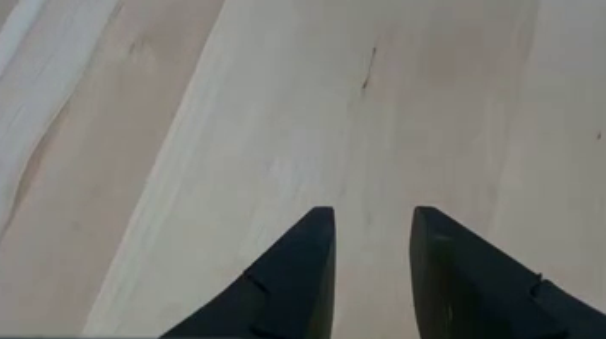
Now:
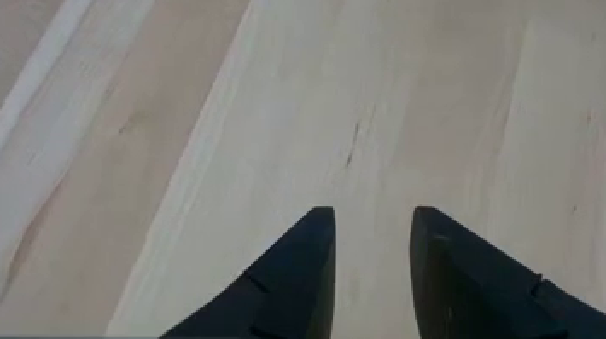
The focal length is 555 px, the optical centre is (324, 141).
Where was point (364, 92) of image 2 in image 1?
[383, 13]
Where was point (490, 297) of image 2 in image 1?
on the gripper
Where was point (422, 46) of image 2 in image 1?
out of view
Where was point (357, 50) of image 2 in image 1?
out of view
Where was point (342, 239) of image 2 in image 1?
[358, 163]
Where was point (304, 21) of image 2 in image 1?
out of view
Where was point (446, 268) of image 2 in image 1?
on the gripper
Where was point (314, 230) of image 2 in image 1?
on the gripper
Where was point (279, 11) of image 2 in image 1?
out of view
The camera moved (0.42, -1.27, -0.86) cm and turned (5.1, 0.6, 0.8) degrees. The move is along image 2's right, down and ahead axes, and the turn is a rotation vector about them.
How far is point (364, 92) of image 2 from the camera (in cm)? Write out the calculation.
Same point in image 1: (383, 13)
Lens distortion: small
Without the rotation = (383, 13) rotated by (-5.1, -0.6, -0.8) degrees = (375, 63)
Disparity in y = 63 - 92 = -29 px
Pixels from centre = 63 - 141 = -78 px
Depth = (focal length * move down - pixels from centre * move ahead) / disparity = (555 * (-1.27) - (-78) * (-0.86)) / (-29) = (-704.85 - 67.08) / (-29) = -771.93 / (-29) = 26.6 cm
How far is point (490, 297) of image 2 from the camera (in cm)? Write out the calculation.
Same point in image 1: it moves with the camera, so can't triangulate
Depth by eye ≈ 6.9 cm
